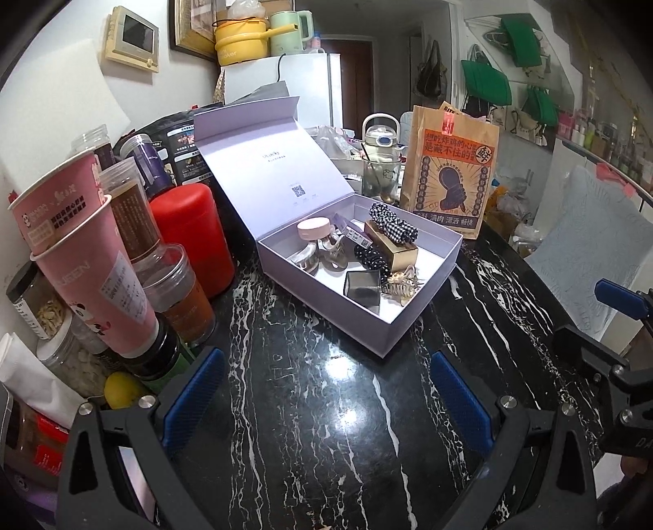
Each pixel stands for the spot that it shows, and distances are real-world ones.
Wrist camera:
line length point x=381, y=304 to point x=223, y=467 ... 10.6 in
line length point x=197, y=126 to point x=416, y=427 ... 20.1 in
line length point x=287, y=213 to point x=163, y=345 ... 10.4 in
closer: point x=197, y=126 or point x=416, y=427 ... point x=416, y=427
range to point x=287, y=213 ... 15.0 in
distant one of point x=381, y=304, point x=163, y=345 ... point x=381, y=304
